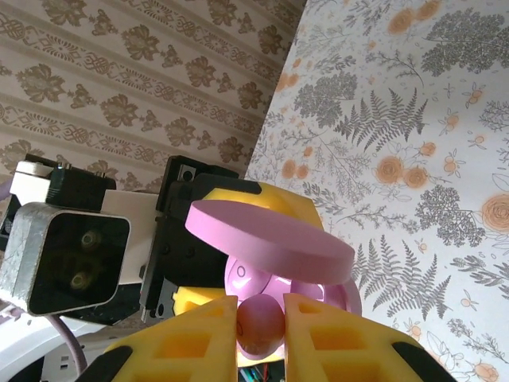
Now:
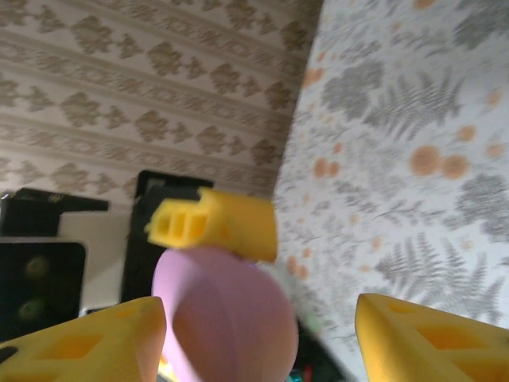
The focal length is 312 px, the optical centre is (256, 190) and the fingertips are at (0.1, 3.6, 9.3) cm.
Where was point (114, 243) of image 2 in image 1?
[144, 222]
